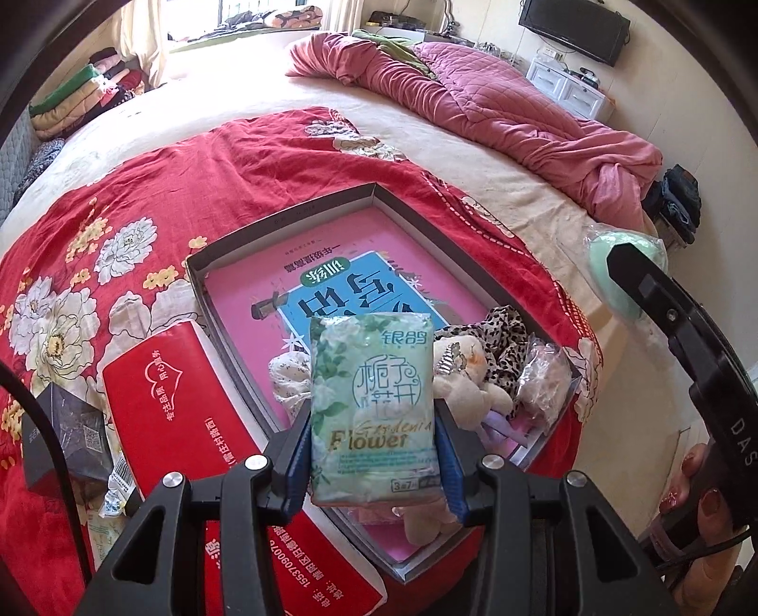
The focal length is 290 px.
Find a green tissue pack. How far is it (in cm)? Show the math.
Position in the image: (372, 371)
Endpoints: (311, 410), (433, 408)
Size in pixels = sqrt((433 - 311)**2 + (410 - 408)**2) = 122 px
Actual size ~ 4.3 cm
Depth = focal length * actual size / size in pixels = 290 * 4.3 / 122 = 10.2 cm
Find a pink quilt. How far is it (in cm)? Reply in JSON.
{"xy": [480, 99], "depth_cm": 47.8}
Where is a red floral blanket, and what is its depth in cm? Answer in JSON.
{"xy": [132, 289], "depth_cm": 22.3}
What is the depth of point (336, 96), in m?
0.58
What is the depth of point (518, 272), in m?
0.30
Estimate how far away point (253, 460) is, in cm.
7.6
